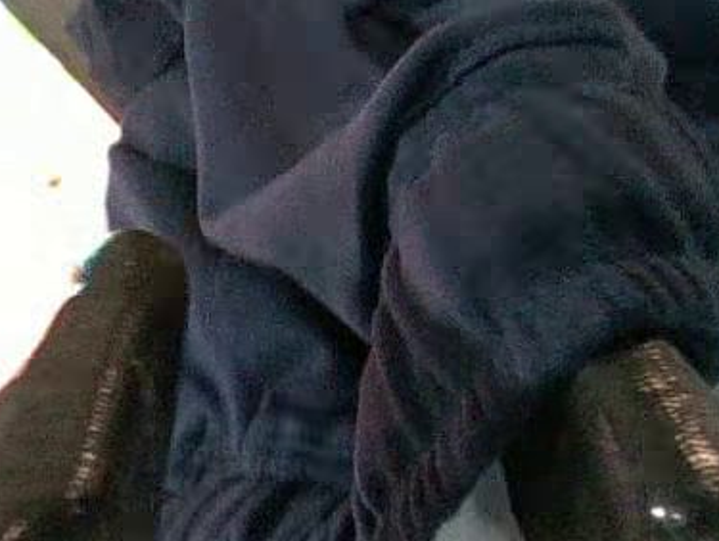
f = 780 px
Input: Estimate how far from the lens pixel (658, 430) is. Answer in cm. Return JSON.
Output: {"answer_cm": 6.5}
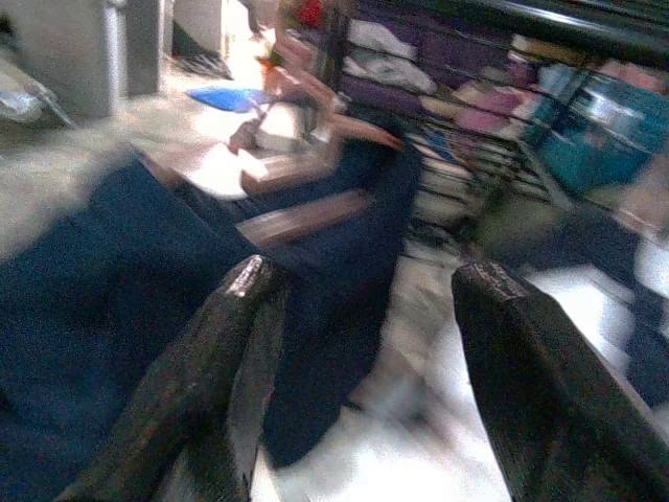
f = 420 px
Input: Estimate how far from the lens pixel (250, 452) is. Answer in cm. Return JSON.
Output: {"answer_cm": 7.2}
